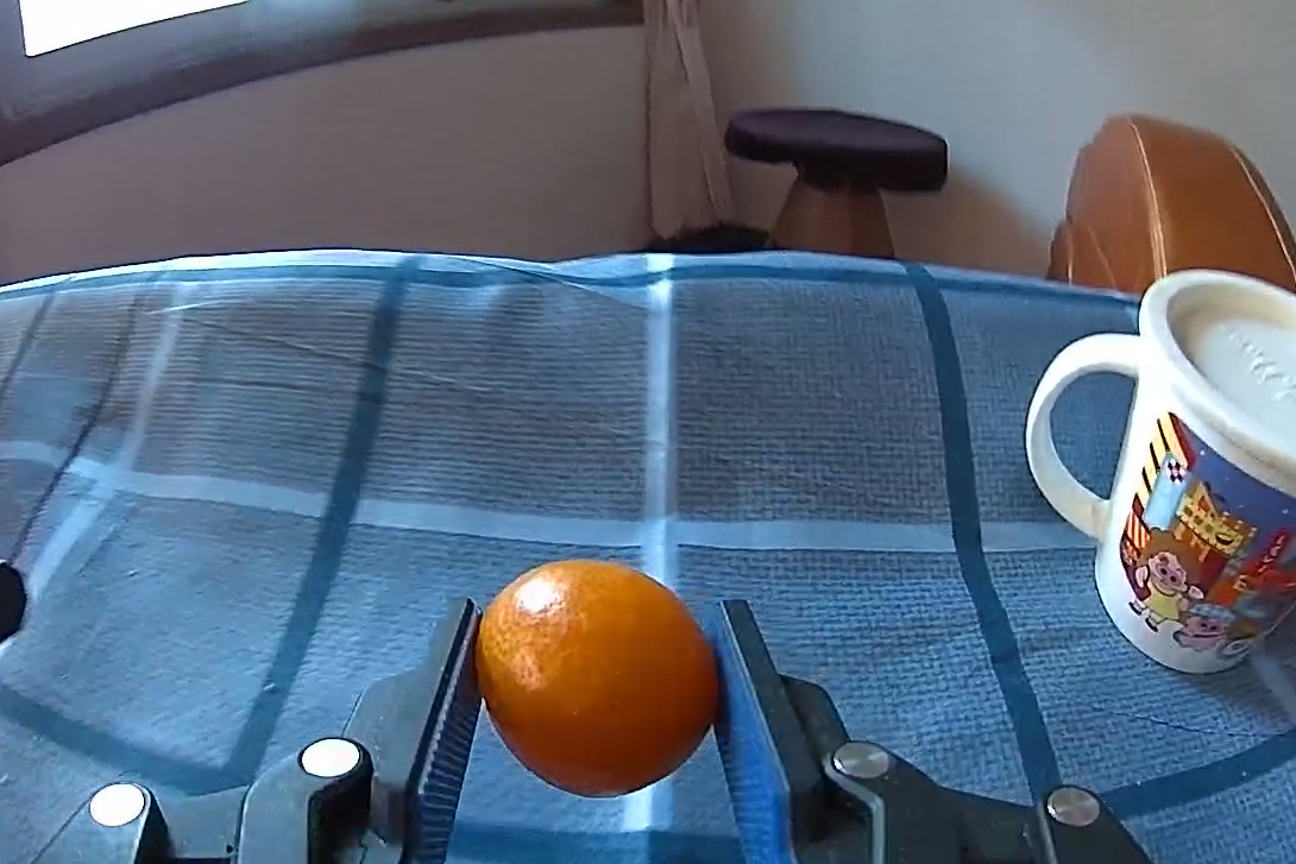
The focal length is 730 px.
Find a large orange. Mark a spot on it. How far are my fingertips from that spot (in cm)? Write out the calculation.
Where the fingertips would meet: pixel (594, 631), depth ≈ 12.9 cm
Large orange: pixel (596, 670), depth ≈ 9.7 cm
Ahead = object depth − fingertip depth = 9.7 − 12.9 = -3.2 cm
Right of the fingertips ≈ 0.0 cm
Down from the fingertips ≈ -0.3 cm
Distance = √(ahead² + right² + down²) = √((-3.2)² + 0.0² + (-0.3)²) = 3.2 cm
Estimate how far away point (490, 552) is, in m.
0.225
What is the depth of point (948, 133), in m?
1.882
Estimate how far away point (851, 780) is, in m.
0.071
